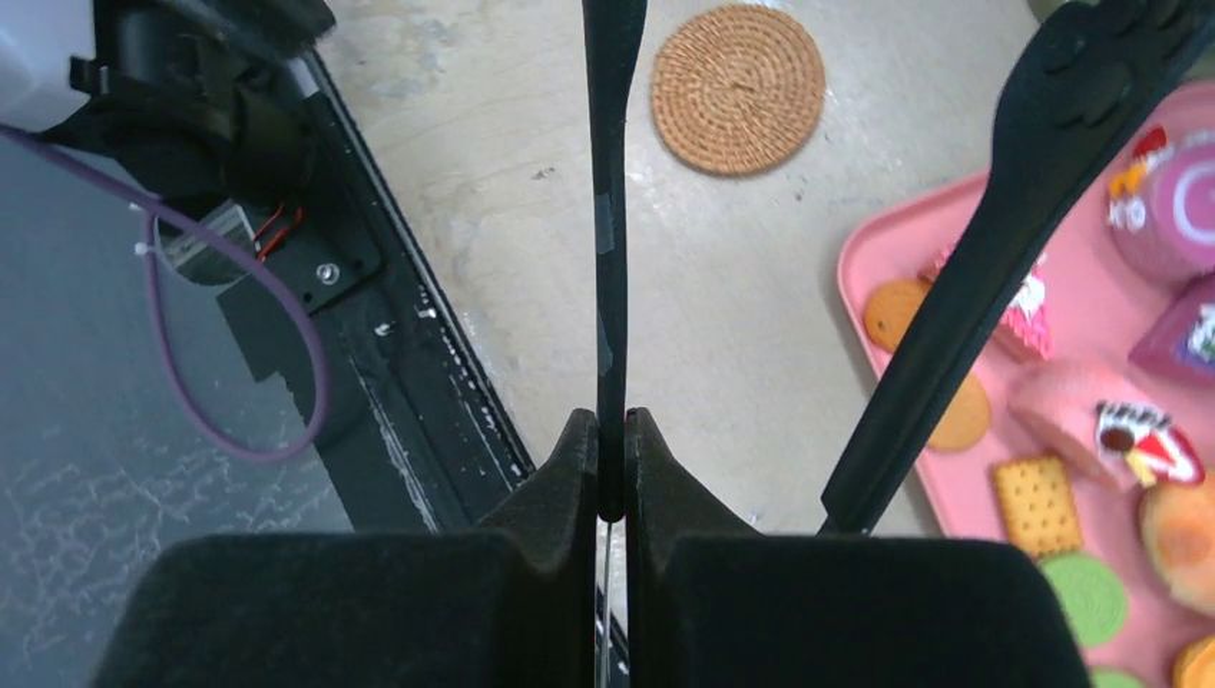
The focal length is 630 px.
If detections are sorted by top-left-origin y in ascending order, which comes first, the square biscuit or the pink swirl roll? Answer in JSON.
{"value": "the pink swirl roll"}
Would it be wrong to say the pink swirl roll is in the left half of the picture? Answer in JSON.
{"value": "yes"}
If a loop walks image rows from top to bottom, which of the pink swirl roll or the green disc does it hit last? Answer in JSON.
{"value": "the green disc"}
